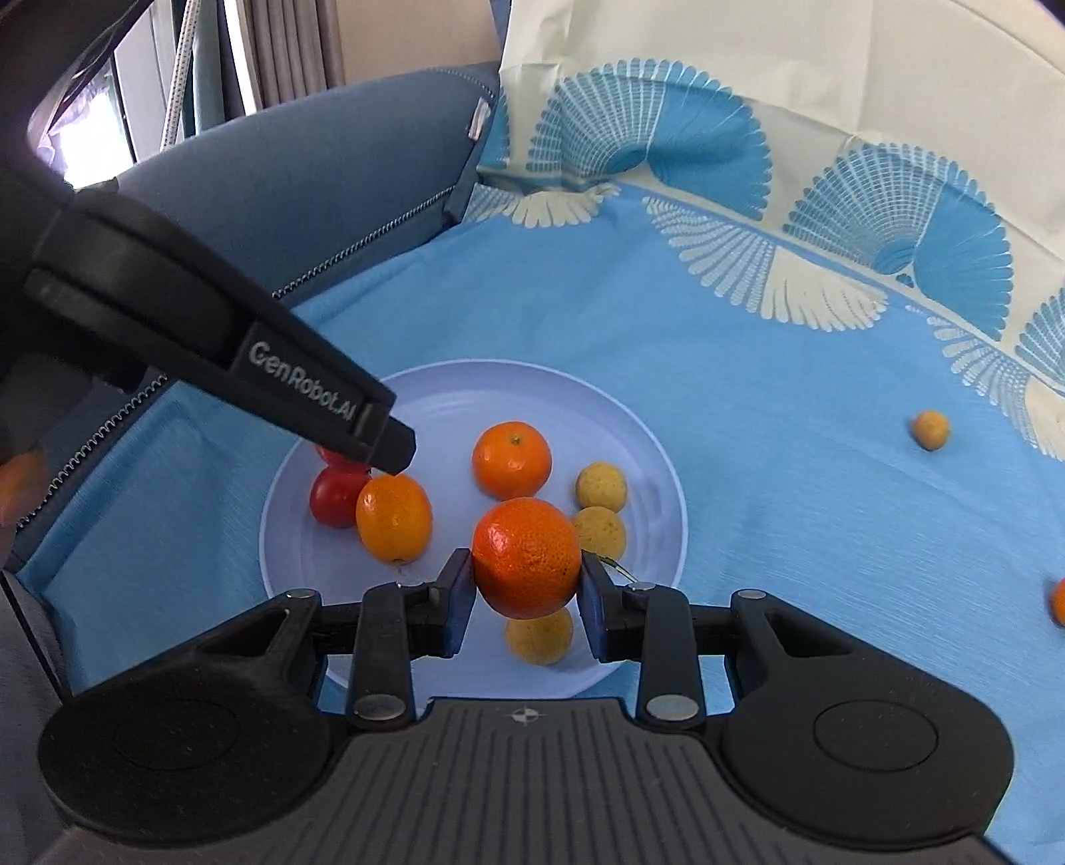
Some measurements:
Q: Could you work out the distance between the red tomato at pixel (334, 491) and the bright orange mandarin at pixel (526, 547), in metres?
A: Best guess: 0.133 metres.
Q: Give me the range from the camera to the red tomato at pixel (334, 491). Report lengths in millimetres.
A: Its depth is about 220 millimetres.
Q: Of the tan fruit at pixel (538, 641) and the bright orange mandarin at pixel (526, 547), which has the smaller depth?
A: The bright orange mandarin is nearer.
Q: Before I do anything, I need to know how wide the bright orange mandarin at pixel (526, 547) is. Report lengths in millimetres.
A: 28 millimetres wide.
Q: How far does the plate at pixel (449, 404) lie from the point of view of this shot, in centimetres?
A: Roughly 27.7 centimetres from the viewpoint.
